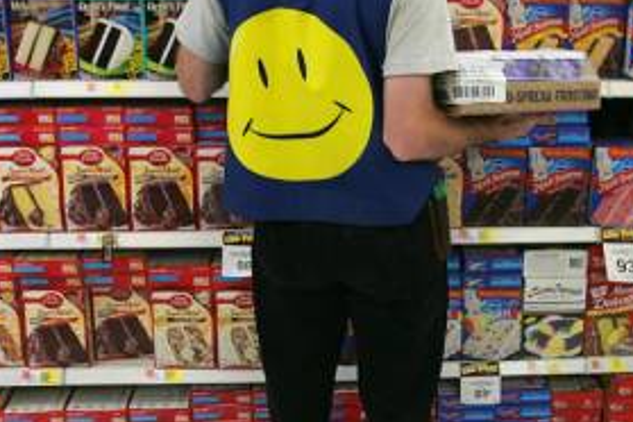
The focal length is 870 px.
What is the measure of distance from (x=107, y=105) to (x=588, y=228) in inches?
52.1

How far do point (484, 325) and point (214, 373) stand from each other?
0.75 meters

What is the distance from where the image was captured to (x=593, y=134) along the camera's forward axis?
8.44 feet

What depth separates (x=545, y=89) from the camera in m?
1.63

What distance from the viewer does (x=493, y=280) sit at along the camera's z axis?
234cm

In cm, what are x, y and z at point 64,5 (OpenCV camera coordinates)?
(-63, -52, 223)

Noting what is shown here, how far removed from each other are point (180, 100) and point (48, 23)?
378 mm

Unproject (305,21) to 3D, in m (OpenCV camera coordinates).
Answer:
(-0.02, -0.34, 1.58)

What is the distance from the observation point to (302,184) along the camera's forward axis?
167 centimetres

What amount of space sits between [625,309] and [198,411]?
122cm

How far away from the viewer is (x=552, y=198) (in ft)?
7.52

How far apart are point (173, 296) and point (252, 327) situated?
229 millimetres

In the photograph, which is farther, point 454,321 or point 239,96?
point 454,321

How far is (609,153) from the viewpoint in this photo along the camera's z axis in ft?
7.47

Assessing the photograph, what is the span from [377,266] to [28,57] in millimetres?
1138

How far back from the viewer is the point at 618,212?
7.57ft

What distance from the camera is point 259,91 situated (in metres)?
1.65

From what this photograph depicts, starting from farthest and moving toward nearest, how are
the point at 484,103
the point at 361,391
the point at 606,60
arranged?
the point at 606,60 → the point at 361,391 → the point at 484,103

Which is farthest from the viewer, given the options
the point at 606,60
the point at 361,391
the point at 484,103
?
the point at 606,60

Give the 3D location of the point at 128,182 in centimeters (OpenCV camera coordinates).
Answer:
(-49, -7, 230)

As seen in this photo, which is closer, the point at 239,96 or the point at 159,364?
the point at 239,96

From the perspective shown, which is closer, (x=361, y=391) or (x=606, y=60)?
(x=361, y=391)

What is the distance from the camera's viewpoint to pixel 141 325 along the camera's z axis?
2.41 metres
